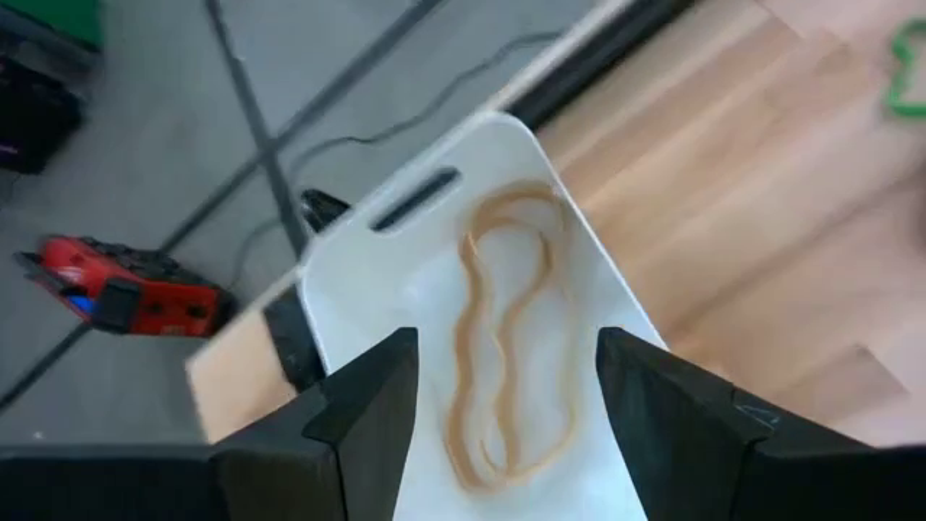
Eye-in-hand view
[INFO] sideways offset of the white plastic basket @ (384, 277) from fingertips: 2 inches left
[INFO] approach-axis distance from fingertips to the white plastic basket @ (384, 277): 6 inches
